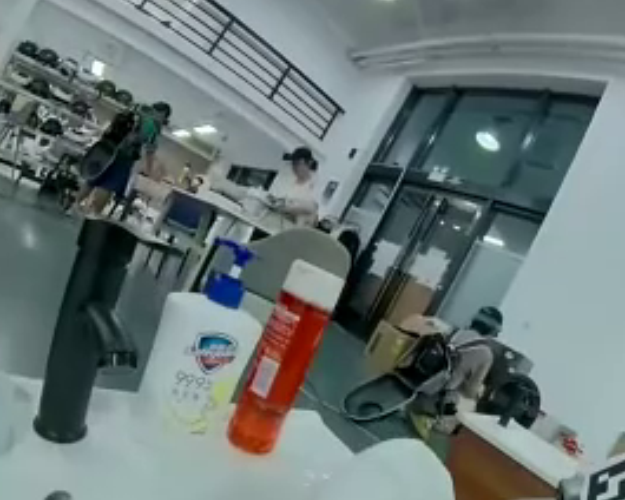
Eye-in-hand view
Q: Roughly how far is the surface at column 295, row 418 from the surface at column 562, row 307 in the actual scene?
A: around 357 cm
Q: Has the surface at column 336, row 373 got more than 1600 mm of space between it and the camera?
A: yes
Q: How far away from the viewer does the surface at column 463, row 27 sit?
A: around 527 cm
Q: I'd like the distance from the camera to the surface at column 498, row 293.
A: around 387 cm
